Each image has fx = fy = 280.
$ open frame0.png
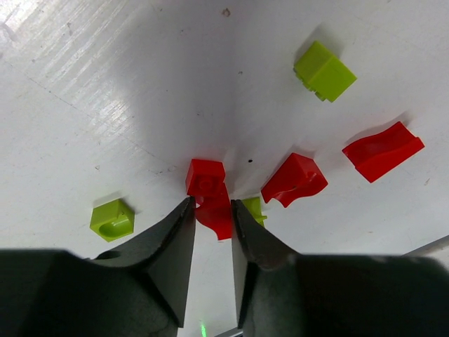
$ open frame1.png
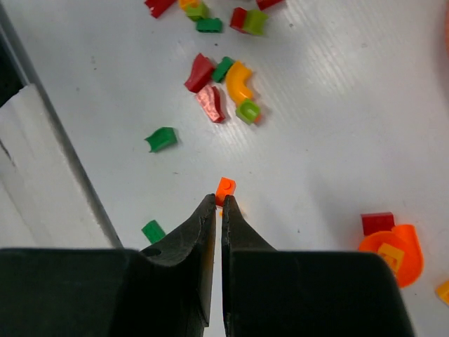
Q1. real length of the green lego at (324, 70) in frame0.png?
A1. 2.2 cm.

